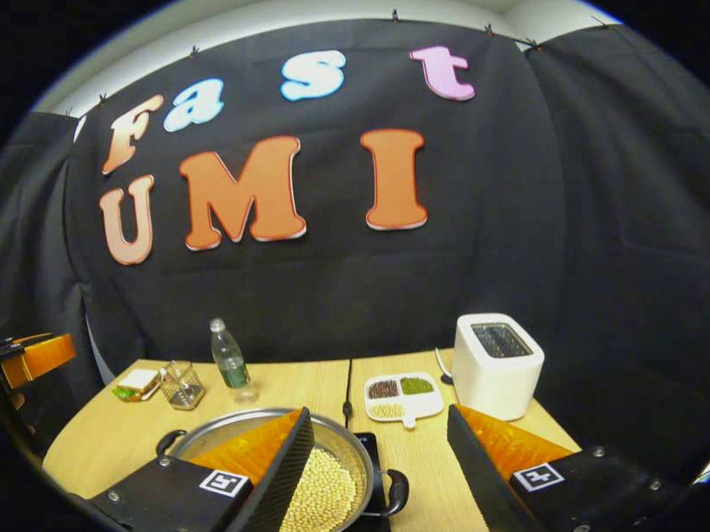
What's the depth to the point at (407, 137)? The point at (407, 137) sits about 0.707 meters away.
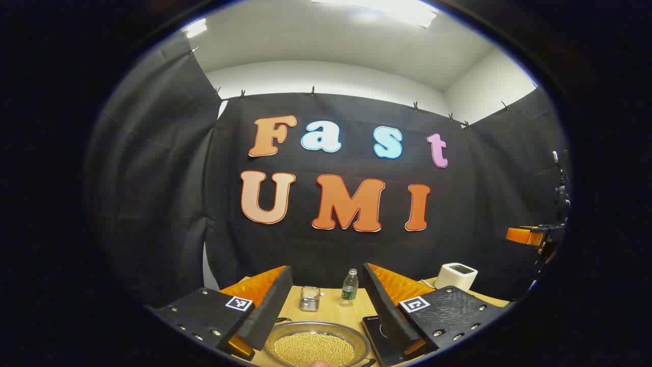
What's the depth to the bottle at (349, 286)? The bottle at (349, 286) sits about 0.526 meters away.
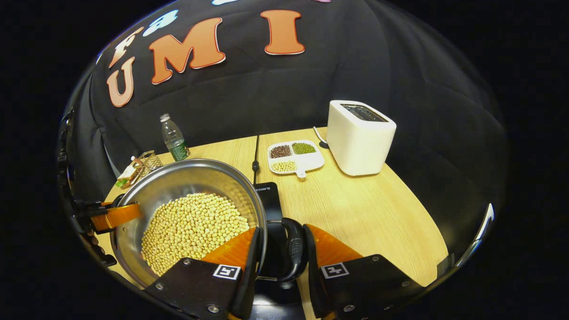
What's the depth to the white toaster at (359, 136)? The white toaster at (359, 136) sits about 0.295 meters away.
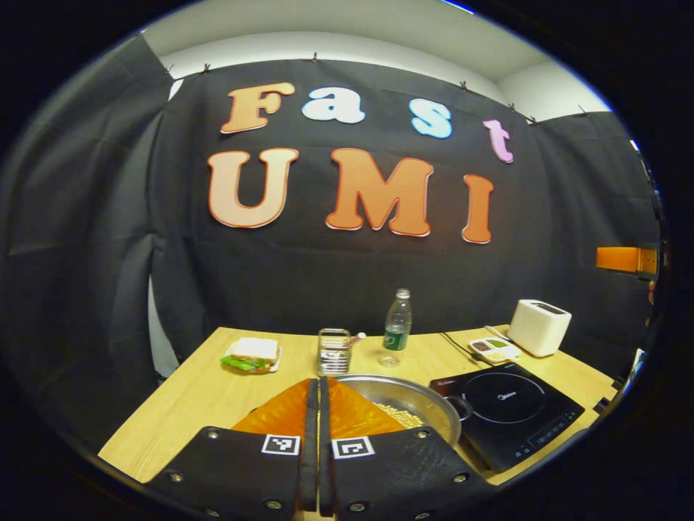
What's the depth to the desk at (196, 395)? The desk at (196, 395) sits about 0.312 meters away.
